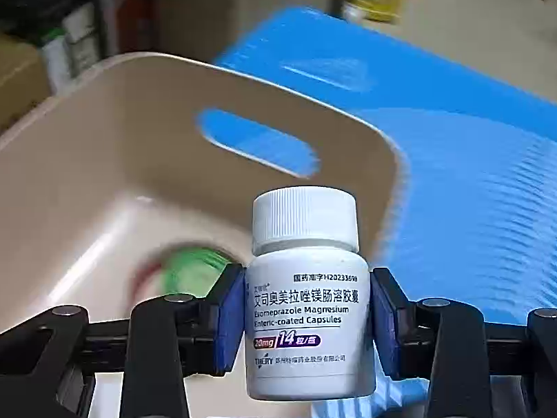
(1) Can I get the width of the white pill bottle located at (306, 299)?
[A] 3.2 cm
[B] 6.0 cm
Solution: [A] 3.2 cm
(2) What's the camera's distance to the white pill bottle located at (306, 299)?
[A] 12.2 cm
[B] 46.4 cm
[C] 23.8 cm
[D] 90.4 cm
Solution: [A] 12.2 cm
